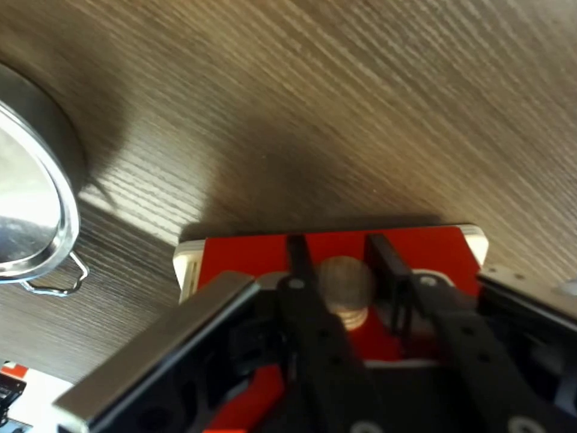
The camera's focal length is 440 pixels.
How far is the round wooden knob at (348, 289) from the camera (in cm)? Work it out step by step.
Actual size ≈ 2.8 cm
Opposite edges: (332, 257), (364, 321)
Size in the image = √((364 - 332)² + (321 - 257)²) = 72 px
Depth = focal length × actual size / size in the image = 440 × 2.8 / 72 = 17.1 cm
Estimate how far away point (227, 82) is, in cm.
17.0
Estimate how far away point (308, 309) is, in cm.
11.1
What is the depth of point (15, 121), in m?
0.15
